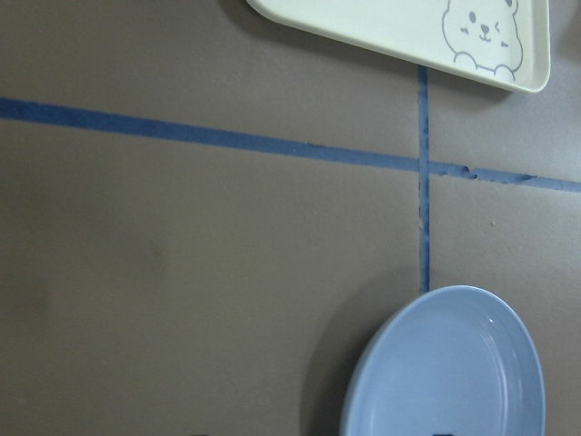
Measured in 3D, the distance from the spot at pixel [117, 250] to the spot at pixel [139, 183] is 0.04 metres.
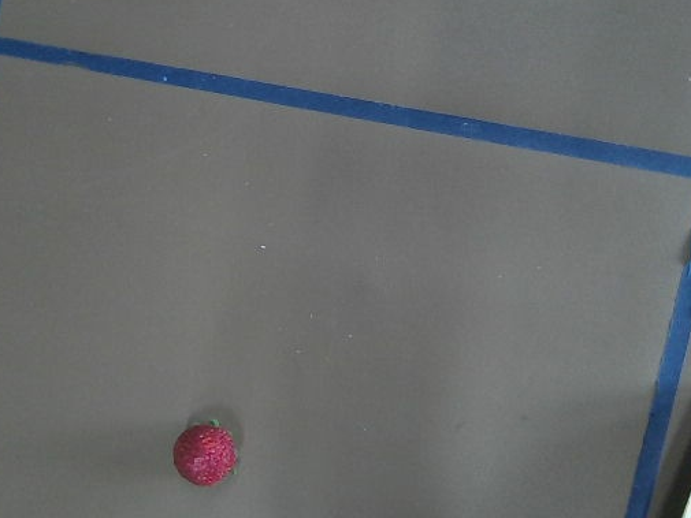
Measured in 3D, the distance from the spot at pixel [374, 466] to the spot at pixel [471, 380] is 0.07 metres.
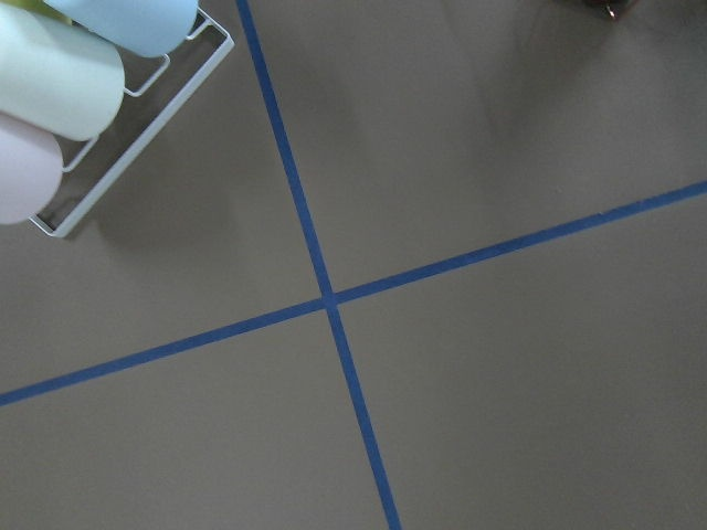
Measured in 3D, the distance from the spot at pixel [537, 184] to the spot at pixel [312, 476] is 0.30 metres.
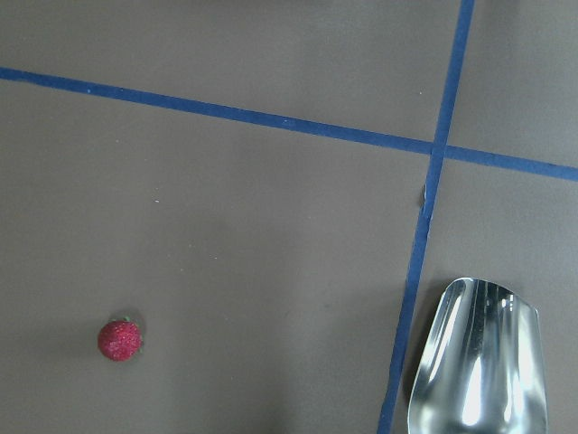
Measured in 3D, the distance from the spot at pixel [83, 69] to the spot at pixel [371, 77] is 0.23 metres.
